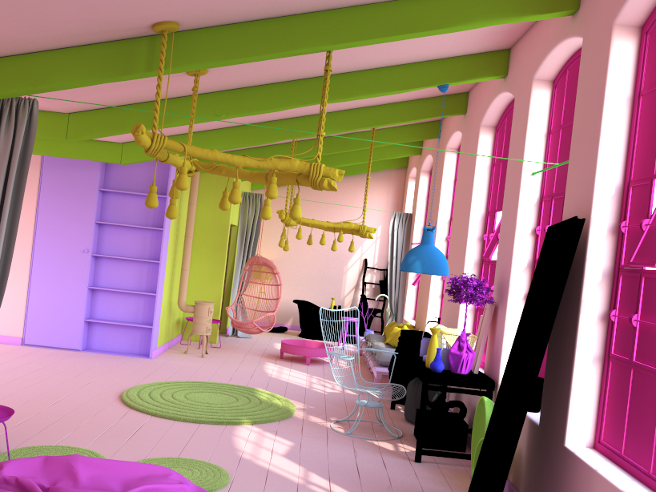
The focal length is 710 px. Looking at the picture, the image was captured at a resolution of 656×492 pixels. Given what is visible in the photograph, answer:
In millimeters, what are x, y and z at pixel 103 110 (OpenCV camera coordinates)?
(-2309, -1389, 7358)

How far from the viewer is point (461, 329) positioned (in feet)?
28.0

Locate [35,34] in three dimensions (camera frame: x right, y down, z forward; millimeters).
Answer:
(-2030, -1470, 4974)

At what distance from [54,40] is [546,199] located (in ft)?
13.9

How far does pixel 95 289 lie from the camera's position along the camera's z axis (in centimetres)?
1039

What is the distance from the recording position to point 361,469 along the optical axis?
6.03m

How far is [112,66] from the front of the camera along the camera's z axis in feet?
17.5

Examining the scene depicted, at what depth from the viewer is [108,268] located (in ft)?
34.1

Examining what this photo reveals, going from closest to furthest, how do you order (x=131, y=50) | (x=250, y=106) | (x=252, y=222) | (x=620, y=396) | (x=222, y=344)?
(x=620, y=396) < (x=131, y=50) < (x=250, y=106) < (x=222, y=344) < (x=252, y=222)

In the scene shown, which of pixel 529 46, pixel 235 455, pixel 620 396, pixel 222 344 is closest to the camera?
pixel 620 396

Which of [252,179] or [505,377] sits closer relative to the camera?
[505,377]

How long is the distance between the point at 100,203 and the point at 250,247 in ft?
12.7

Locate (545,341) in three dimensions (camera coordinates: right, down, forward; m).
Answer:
(1.35, 0.60, 4.41)

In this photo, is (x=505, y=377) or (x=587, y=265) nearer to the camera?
(x=587, y=265)

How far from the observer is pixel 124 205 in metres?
10.4

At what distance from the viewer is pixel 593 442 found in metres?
4.70

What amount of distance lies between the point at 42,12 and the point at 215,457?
364 cm

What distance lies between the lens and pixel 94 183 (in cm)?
1014

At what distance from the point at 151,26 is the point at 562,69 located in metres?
3.52

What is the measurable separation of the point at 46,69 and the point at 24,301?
5.70 m

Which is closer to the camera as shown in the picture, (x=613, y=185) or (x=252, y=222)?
(x=613, y=185)

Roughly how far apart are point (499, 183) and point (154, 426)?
457cm

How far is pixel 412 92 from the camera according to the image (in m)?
8.95
